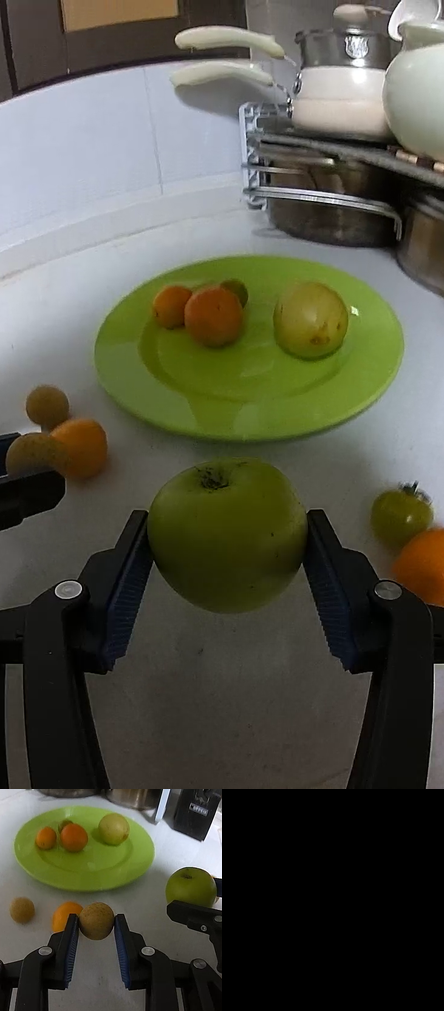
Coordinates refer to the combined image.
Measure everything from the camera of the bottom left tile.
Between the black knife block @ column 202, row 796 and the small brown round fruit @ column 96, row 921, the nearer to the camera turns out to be the small brown round fruit.
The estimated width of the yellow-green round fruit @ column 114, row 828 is 5.1 centimeters.
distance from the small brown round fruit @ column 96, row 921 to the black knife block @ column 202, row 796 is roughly 34.3 centimeters
